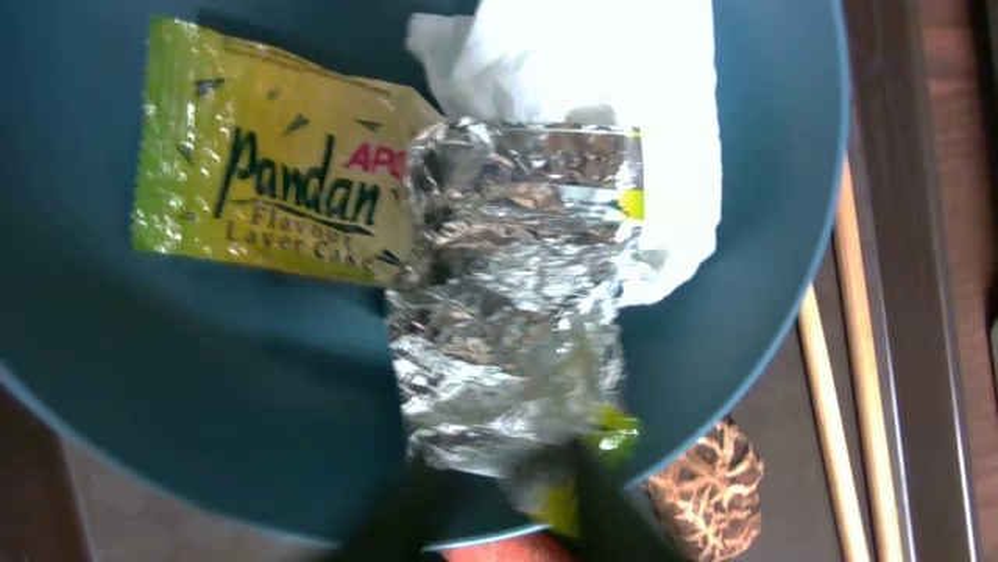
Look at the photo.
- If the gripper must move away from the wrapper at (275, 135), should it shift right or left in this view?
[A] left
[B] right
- B
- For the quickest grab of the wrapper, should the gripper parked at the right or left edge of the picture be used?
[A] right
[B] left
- B
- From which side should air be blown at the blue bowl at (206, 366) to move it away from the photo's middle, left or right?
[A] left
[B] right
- B
